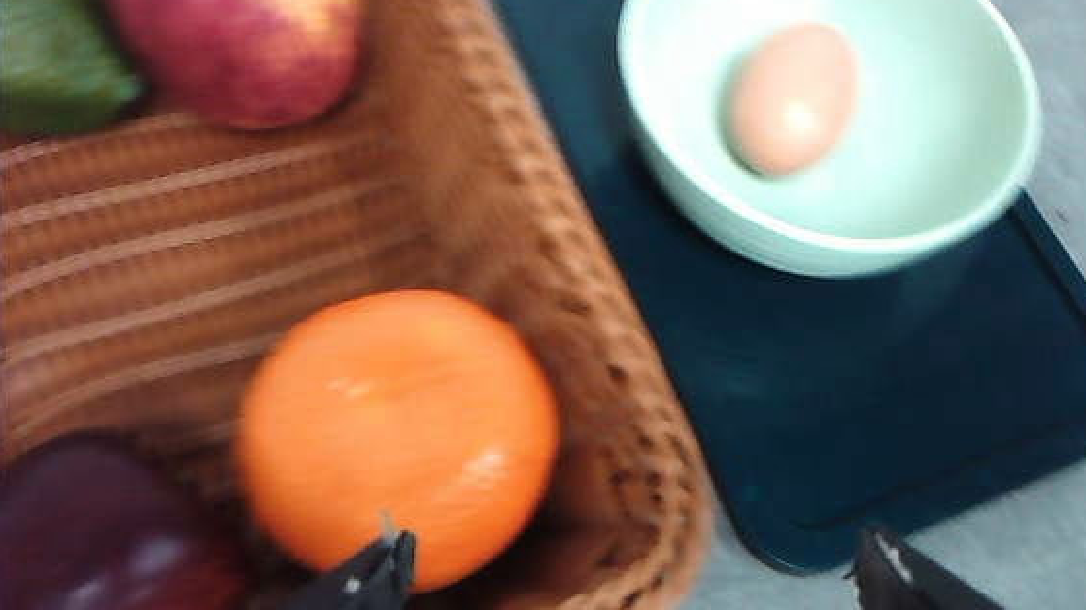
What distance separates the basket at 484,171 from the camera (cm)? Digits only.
26.4
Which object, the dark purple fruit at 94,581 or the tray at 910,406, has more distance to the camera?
tray
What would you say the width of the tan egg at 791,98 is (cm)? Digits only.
6.1
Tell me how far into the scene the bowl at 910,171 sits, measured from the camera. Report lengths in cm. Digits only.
32.5
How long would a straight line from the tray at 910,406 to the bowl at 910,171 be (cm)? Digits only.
8.8
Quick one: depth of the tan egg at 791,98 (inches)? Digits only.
12.5
